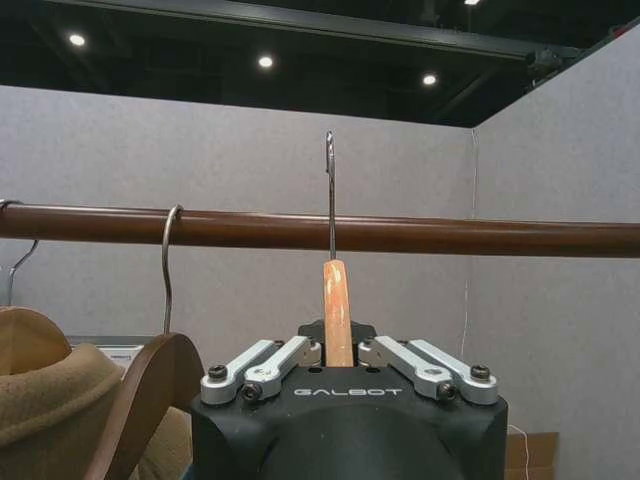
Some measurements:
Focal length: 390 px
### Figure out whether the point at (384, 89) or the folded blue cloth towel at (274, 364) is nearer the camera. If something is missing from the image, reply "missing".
missing

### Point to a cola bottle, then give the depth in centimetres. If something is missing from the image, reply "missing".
missing

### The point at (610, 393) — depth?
129 centimetres.

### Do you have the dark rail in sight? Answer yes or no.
Yes.

